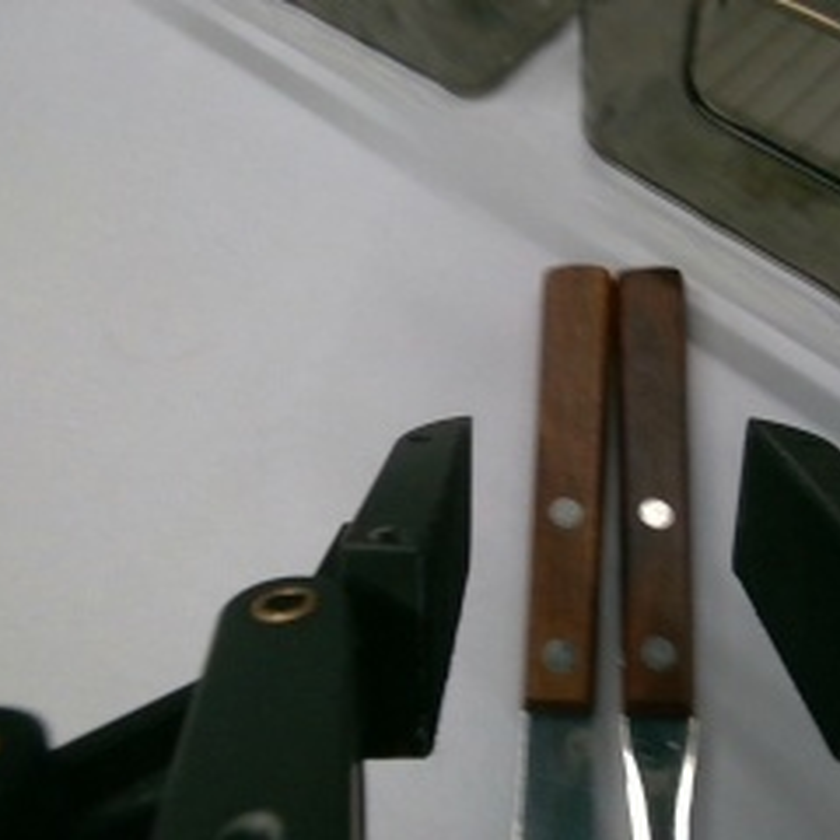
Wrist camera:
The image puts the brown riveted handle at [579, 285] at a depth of 17.0 cm.
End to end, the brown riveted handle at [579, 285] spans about 9.3 cm.
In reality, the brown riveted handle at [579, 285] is 1.3 cm wide.
